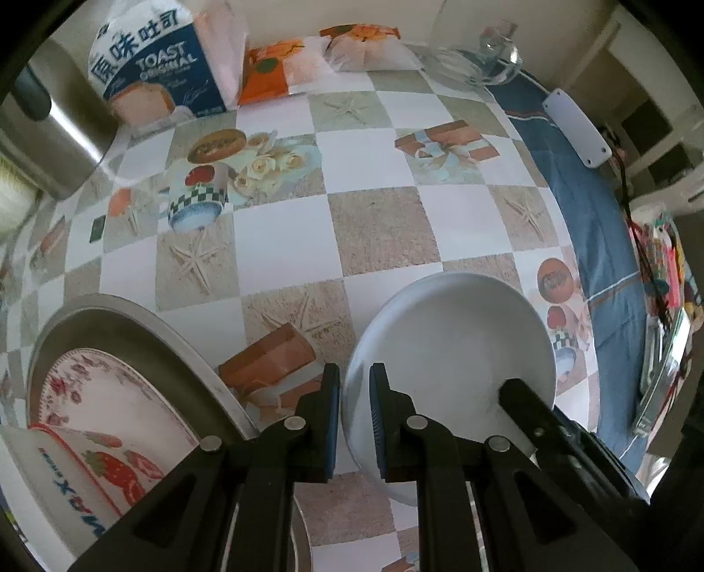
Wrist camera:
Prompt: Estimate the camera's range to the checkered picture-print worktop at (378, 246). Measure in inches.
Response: around 6.8 in

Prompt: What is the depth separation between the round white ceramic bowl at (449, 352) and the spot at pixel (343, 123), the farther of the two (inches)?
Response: around 2.0 in

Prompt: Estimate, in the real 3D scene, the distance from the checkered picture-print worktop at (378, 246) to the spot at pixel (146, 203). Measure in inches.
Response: around 7.6 in

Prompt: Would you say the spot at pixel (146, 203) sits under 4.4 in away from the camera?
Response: nope

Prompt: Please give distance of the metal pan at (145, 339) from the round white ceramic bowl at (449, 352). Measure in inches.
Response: around 6.1 in

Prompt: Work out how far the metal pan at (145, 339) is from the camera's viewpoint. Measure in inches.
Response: around 3.9 in

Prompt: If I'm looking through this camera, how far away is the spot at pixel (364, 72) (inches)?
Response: around 8.2 in

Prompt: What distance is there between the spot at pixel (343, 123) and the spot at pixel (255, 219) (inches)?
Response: around 4.4 in

